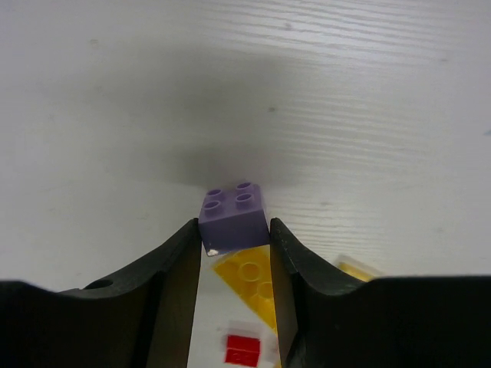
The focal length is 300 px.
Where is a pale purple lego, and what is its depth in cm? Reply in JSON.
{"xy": [232, 222], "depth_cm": 13.8}
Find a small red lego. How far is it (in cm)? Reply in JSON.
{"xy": [242, 349], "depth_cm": 20.8}
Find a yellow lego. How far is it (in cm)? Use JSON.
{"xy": [244, 270], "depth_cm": 16.3}
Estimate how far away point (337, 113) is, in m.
0.152
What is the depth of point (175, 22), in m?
0.140
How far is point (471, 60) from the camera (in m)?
0.140
